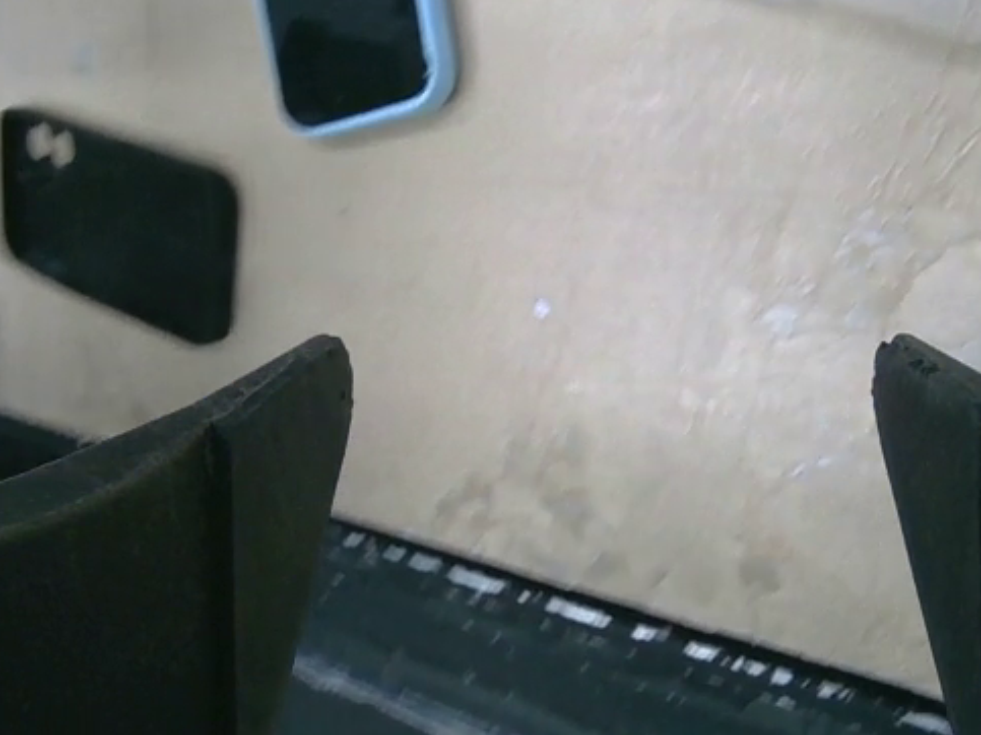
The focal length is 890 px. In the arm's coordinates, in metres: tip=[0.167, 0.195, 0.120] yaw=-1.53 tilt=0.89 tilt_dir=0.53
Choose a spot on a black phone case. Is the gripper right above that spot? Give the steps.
Black phone case: pixel (118, 214)
Where the gripper would land: (819, 268)
Error right in the image ≈ -0.306 m
Error up in the image ≈ 0.004 m
Image right, in the arm's axes = (cos(yaw), sin(yaw)) = (cos(-1.53), sin(-1.53)) = (0.041, -0.999)
Image up, in the arm's axes = (-sin(yaw), cos(yaw)) = (0.999, 0.041)
Move = error right × image right + error up × image up = -0.306 × (0.041, -0.999) + 0.004 × (0.999, 0.041) = (-0.009, 0.306) m
Goal = tip + move = (0.167, 0.195) + (-0.009, 0.306) = (0.158, 0.501) m
Distance to move = √((-0.009)² + 0.306²) = 0.306 m
Lined up (within 0.02 m)? 0.306 ≥ 0.02, so no
